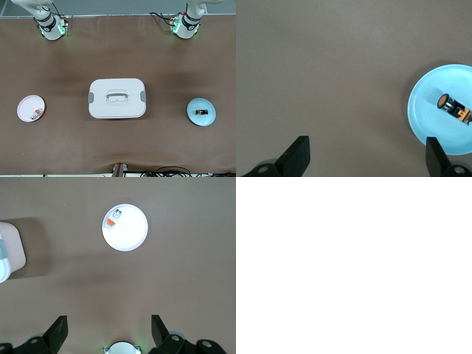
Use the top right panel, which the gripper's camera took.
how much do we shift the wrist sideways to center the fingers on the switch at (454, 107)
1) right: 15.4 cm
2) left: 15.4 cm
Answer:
1)
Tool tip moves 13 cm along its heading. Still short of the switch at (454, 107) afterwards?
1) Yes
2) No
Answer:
1)
